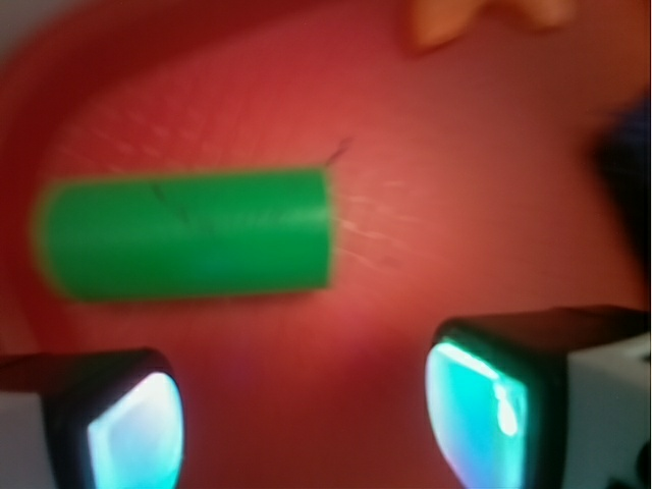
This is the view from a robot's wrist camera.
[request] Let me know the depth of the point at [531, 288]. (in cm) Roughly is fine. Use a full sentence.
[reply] The depth of the point at [531, 288] is 11 centimeters.
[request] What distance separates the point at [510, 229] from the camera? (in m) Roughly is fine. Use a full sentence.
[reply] The distance from the camera to the point at [510, 229] is 0.11 meters.
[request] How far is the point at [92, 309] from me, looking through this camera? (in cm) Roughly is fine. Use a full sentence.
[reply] The camera sees the point at [92, 309] at a depth of 10 centimeters.
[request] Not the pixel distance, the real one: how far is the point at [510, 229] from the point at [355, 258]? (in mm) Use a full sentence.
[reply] The point at [510, 229] and the point at [355, 258] sit about 52 millimeters from each other.
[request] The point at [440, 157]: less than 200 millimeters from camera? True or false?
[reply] true
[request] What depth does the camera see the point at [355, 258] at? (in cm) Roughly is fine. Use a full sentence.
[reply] Looking through the camera, the point at [355, 258] is about 10 centimeters away.
